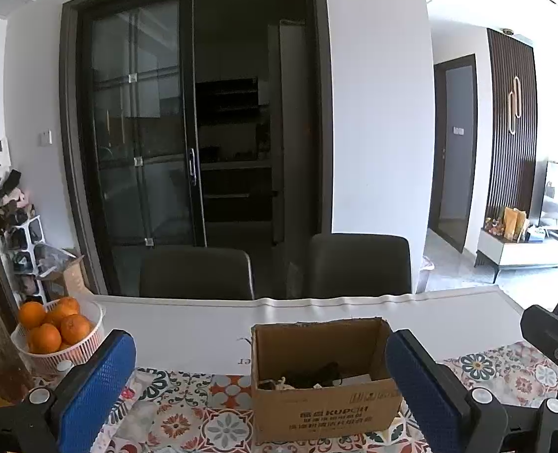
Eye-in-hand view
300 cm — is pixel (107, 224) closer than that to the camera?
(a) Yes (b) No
(a) Yes
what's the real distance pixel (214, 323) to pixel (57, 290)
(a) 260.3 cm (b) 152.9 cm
(b) 152.9 cm
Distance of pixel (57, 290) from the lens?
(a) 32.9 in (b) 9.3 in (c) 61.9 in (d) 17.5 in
(c) 61.9 in
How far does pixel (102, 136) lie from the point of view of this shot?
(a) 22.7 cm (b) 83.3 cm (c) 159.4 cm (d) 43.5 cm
(c) 159.4 cm
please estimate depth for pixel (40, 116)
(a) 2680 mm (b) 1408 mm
(b) 1408 mm
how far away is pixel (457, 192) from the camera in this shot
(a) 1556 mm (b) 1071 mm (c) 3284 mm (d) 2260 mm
(c) 3284 mm
